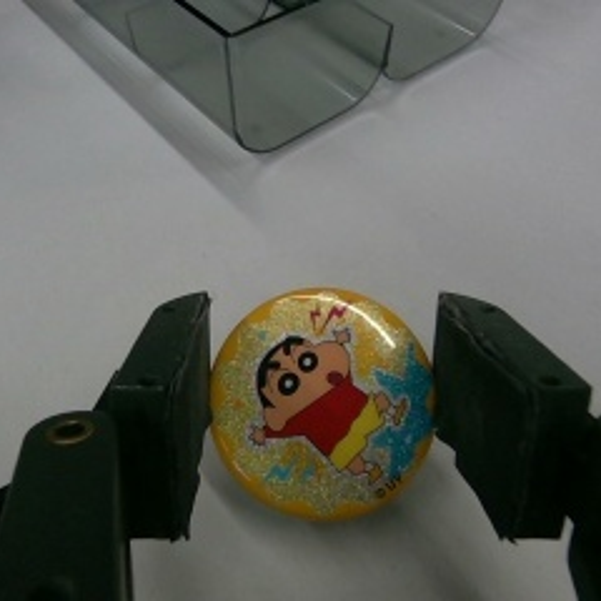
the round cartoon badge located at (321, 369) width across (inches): 1.4
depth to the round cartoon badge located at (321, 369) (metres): 0.088
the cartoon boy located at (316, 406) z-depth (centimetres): 8.6
